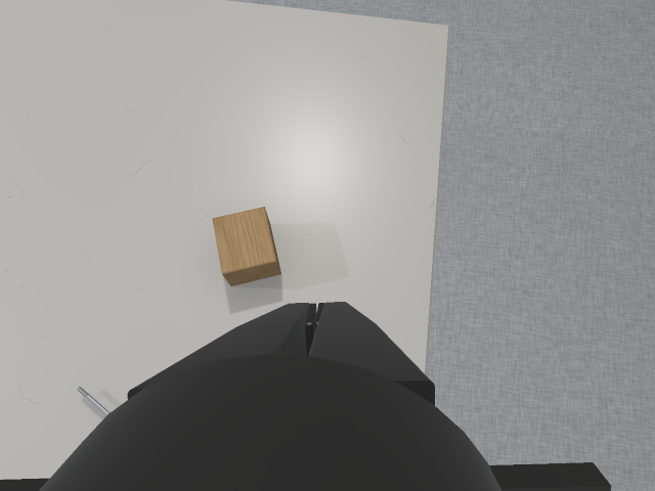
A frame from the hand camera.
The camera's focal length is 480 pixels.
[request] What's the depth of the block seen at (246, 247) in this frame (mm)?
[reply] Approx. 376 millimeters
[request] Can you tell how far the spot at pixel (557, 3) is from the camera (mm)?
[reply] Approx. 1519 millimeters
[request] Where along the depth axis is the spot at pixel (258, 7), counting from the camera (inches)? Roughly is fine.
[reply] Approx. 20 inches
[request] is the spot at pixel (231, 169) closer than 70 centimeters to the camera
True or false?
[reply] True
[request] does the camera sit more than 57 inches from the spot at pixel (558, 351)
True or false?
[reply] False
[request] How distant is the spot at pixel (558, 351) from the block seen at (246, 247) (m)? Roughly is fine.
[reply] Approx. 0.99 meters
